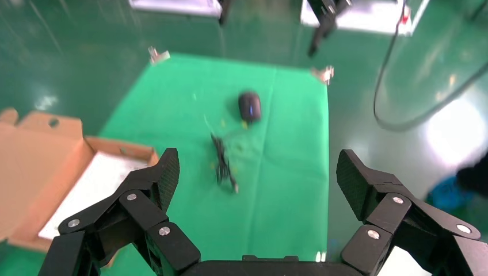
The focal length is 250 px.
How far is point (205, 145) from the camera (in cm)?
58.8
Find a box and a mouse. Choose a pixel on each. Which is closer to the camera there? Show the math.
Box: pixel (34, 167), depth ≈ 53.1 cm
Mouse: pixel (250, 105), depth ≈ 61.6 cm
Compare the depths: 53.1 < 61.6
Closer to the camera: box
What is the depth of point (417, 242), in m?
0.100
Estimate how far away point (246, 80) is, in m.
0.707
